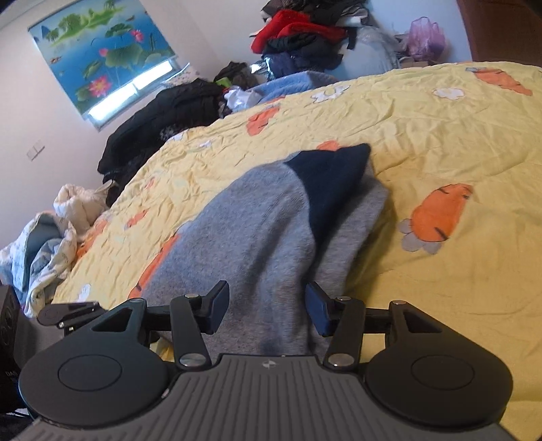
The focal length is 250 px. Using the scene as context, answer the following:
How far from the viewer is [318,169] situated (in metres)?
0.26

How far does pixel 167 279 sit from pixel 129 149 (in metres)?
0.97

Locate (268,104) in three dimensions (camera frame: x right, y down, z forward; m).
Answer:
(0.003, -0.365, 0.692)

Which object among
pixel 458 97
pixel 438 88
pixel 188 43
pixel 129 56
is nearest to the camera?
pixel 458 97

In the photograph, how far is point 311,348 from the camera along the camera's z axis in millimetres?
161

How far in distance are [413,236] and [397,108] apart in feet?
0.91

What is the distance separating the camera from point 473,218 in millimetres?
162

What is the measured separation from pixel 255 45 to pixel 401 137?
73.47 inches

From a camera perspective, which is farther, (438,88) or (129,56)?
(129,56)

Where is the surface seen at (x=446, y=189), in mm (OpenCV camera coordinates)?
(170, -36, 195)

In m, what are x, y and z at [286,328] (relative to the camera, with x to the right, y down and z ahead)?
(0.013, 0.070, 0.165)

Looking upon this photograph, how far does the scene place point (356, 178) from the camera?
0.22 m

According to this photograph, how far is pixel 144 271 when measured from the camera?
1.189 feet

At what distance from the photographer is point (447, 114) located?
0.902 ft

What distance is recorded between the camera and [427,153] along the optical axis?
0.803ft

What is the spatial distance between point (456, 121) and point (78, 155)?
2.43 metres

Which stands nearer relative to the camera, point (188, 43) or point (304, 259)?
point (304, 259)

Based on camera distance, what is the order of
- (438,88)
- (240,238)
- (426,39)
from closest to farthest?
(240,238) → (438,88) → (426,39)

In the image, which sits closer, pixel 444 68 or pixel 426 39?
pixel 444 68

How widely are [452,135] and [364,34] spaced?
1.63 m

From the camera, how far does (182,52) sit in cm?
220.6

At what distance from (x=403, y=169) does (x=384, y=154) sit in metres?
0.04

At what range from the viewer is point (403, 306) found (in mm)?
82
